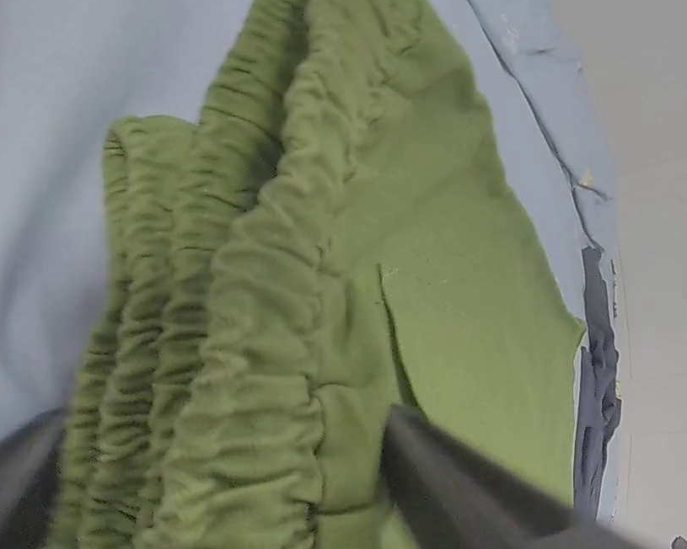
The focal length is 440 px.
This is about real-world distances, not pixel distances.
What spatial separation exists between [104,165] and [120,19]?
3.9 centimetres

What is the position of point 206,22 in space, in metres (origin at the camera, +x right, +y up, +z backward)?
(-0.037, 0.072, -0.106)

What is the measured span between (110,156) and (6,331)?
0.043 meters

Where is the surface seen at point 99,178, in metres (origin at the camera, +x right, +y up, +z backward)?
(-0.050, 0.019, -0.079)

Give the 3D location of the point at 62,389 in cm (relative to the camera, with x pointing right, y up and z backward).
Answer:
(-5.0, -2.3, -7.0)

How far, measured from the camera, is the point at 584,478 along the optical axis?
526mm

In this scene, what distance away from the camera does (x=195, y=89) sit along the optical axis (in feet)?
0.333

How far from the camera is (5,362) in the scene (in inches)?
2.40

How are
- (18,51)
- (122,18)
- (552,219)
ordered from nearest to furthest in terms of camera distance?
(18,51)
(122,18)
(552,219)

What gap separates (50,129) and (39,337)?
0.136ft

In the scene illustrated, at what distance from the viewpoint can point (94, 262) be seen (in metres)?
0.077

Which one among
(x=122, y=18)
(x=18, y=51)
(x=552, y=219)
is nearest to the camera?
(x=18, y=51)

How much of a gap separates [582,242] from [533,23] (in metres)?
0.408

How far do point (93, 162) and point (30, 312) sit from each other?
34mm

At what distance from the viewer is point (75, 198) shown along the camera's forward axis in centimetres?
7.4

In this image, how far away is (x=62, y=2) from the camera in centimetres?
7.1

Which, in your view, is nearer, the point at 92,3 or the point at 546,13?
the point at 92,3

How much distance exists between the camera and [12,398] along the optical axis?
6.2 centimetres

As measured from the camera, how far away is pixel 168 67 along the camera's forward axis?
0.095 metres

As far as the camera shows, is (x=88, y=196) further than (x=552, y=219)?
No

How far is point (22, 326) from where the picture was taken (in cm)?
6.4

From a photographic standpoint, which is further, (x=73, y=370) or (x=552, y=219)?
(x=552, y=219)

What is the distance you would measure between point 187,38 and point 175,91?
0.73 inches
